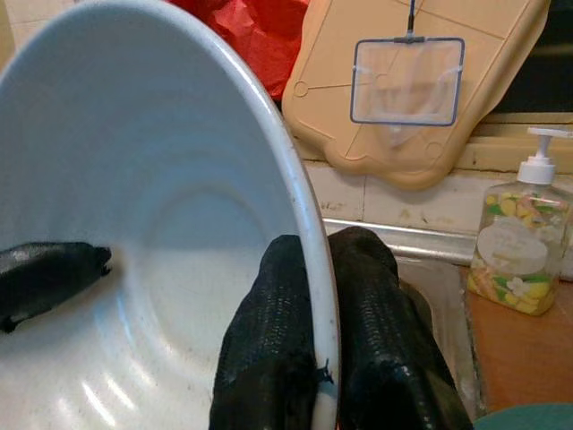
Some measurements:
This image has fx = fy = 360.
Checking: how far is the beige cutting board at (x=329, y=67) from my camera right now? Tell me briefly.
0.515 m.
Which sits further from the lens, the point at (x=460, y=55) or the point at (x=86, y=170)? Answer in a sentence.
The point at (x=460, y=55) is deeper.
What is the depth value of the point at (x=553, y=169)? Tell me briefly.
Roughly 0.356 m from the viewpoint.
